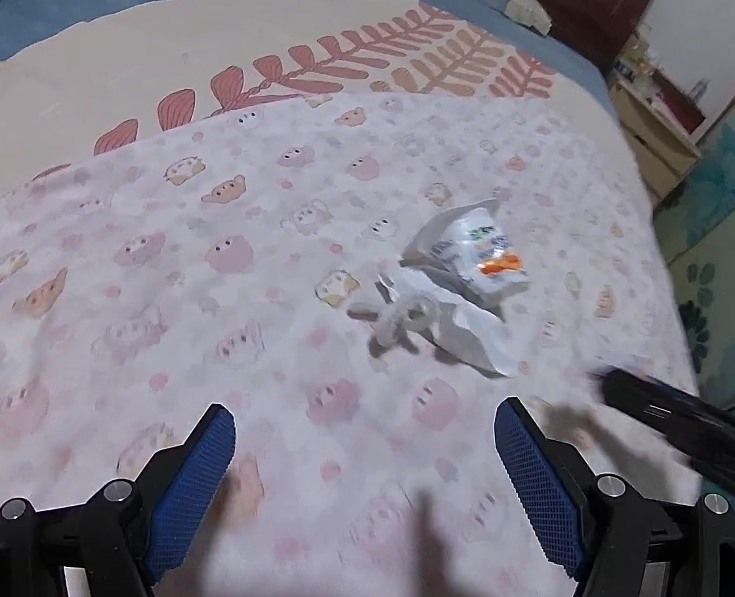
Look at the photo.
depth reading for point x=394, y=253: 0.277 m
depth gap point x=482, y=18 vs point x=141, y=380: 0.747 m
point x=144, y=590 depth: 0.044 m
